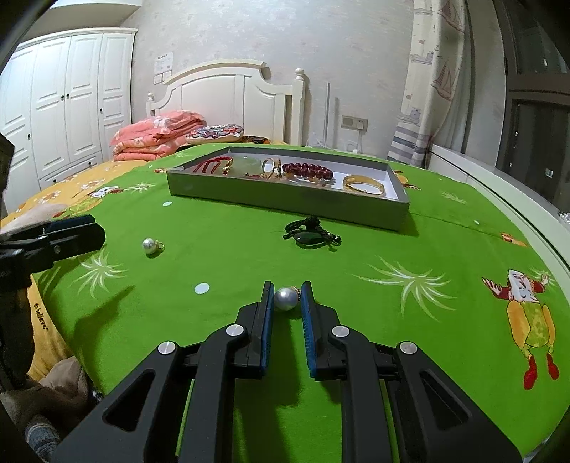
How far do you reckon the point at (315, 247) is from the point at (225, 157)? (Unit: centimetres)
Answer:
I get 21.2 centimetres.
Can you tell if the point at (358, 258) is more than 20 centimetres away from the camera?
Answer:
no
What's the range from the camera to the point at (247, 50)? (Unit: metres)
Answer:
Depth: 1.173 metres.
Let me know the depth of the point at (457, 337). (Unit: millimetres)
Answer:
The point at (457, 337) sits about 99 millimetres away.
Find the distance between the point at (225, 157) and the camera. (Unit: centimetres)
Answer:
About 30.5 centimetres from the camera.
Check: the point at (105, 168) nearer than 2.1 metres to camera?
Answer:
yes
